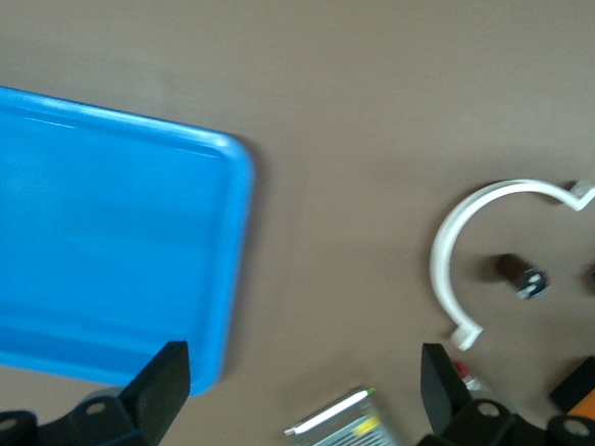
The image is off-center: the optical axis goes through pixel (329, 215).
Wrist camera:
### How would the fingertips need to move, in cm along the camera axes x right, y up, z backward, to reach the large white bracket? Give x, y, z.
(23.8, 7.8, -19.8)

